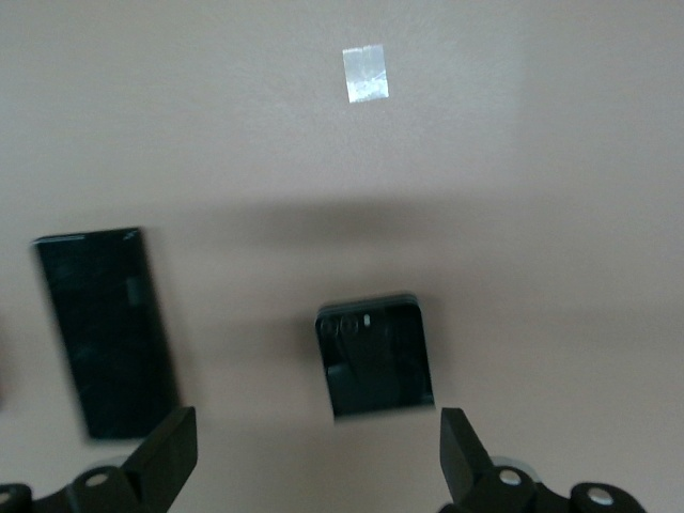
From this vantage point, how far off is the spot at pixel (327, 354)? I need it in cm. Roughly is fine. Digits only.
27
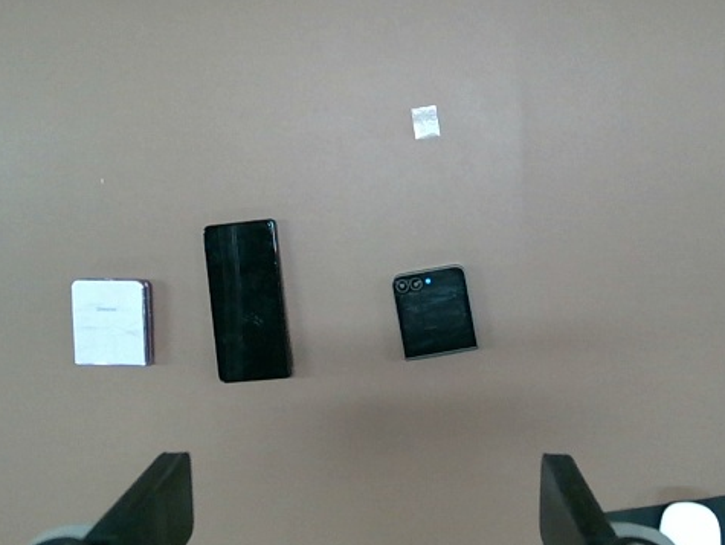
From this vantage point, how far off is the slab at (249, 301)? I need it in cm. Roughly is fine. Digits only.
59
